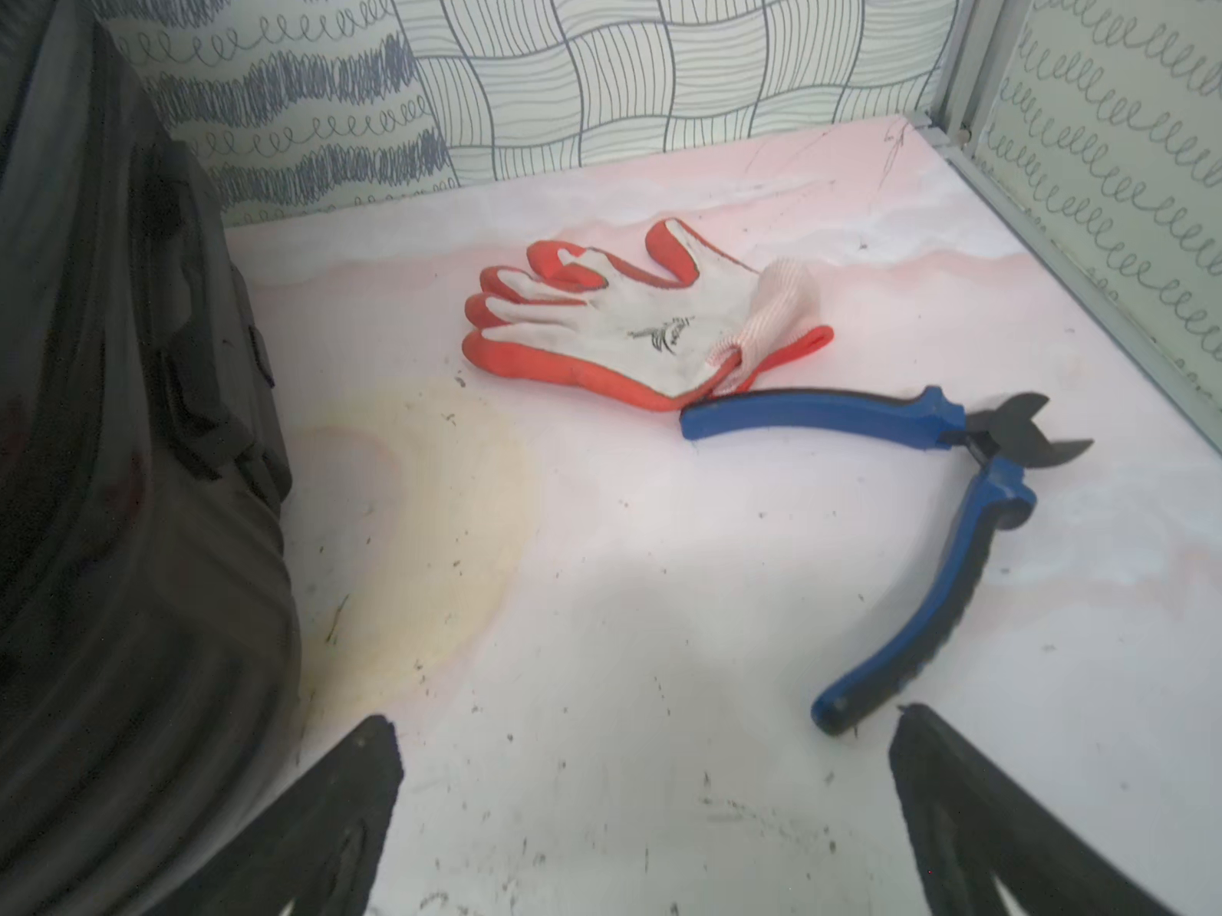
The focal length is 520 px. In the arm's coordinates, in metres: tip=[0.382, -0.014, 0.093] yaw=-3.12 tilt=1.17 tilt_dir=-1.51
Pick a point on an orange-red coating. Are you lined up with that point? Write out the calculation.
Orange-red coating: at (566, 369)
Going straight down, the gripper lands at: (662, 807)
Offset right in the picture ≈ -0.041 m
Offset up in the picture ≈ 0.160 m
Picture right, in the arm's axes = (cos(yaw), sin(yaw)) = (cos(-3.12), sin(-3.12)) = (-1.000, -0.022)
Picture up, in the arm's axes = (-sin(yaw), cos(yaw)) = (0.022, -1.000)
Move = offset right × picture right + offset up × picture up = -0.041 × (-1.000, -0.022) + 0.160 × (0.022, -1.000) = (0.045, -0.159) m
Goal = tip + move = (0.382, -0.014) + (0.045, -0.159) = (0.427, -0.173) m
Length of the move = √(0.045² + (-0.159)²) = 0.165 m
Lined up (within 0.02 m)? 0.165 ≥ 0.02, so no
